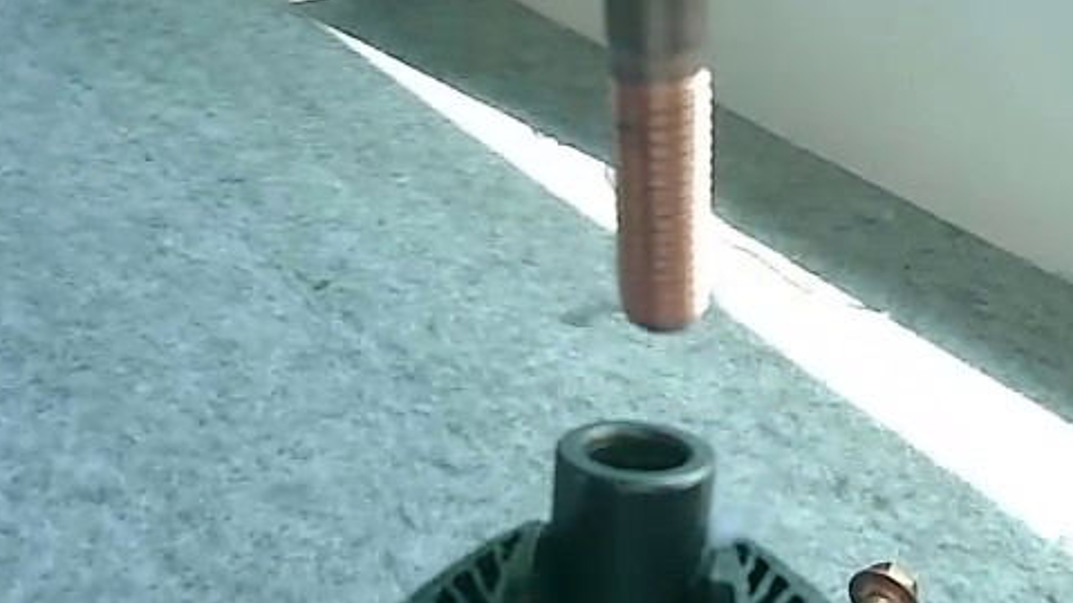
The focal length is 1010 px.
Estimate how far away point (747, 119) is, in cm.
58.4
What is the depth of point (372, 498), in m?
0.29
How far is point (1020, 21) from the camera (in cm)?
46.5
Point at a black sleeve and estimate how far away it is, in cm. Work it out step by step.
Location: (628, 579)
Opposite edges: (535, 577), (700, 596)
Size in the image = √((700 − 535)² + (596 − 577)²) = 166 px
Real size ≈ 2.0 cm
Distance from the camera = focal length × real size ÷ size in the image = 1010 × 2.0 ÷ 166 = 12.2 cm
